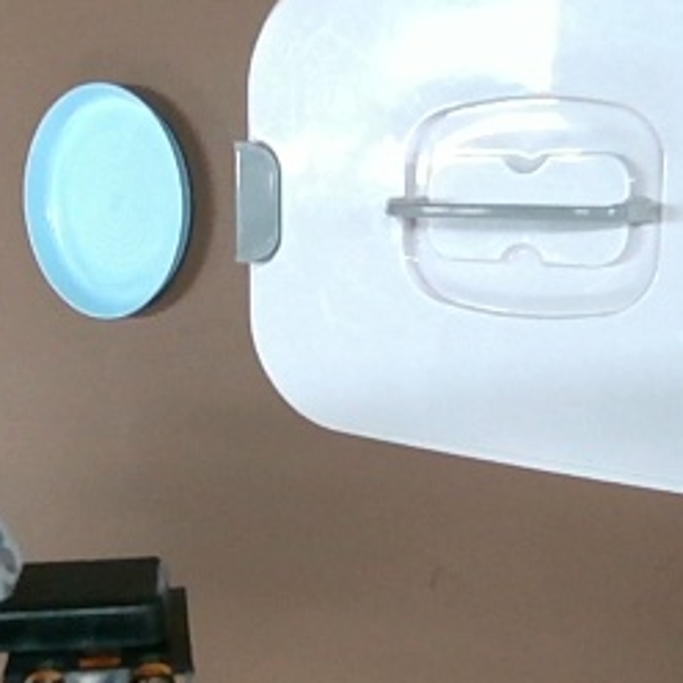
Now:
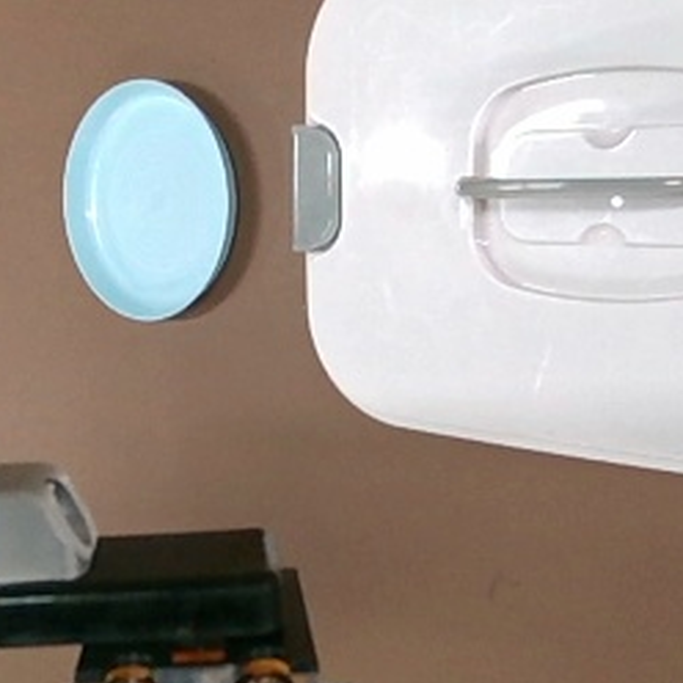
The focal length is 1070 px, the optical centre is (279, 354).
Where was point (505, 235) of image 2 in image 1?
[433, 252]
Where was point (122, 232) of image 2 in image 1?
[81, 232]
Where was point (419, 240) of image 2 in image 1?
[354, 255]
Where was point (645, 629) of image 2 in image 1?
[574, 619]
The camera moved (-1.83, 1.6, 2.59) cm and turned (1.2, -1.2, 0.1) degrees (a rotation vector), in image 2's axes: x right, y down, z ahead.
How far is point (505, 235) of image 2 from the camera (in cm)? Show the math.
Same point in image 1: (433, 252)
Lens distortion: small
Without the rotation = (433, 252) rotated by (-1.2, 1.2, -0.1) degrees = (455, 274)
Shift in x = 455 − 505 = -50 px
Pixels from centre = 455 − 279 = 176 px
Depth = (focal length × move right − pixels from centre × move ahead) / shift = (1070 × (-1.83) − 176 × 2.59) / (-50) = (-1958.1 − 455.84) / (-50) = -2413.94 / (-50) = 48.3 cm
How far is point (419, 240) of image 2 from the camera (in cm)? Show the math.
Same point in image 1: (354, 255)
Lens distortion: small
Without the rotation = (354, 255) rotated by (-1.2, 1.2, -0.1) degrees = (376, 277)
Shift in x = 376 − 419 = -43 px
Pixels from centre = 376 − 279 = 97 px
Depth = (focal length × move right − pixels from centre × move ahead) / shift = (1070 × (-1.83) − 97 × 2.59) / (-43) = (-1958.1 − 251.23) / (-43) = -2209.33 / (-43) = 51.4 cm
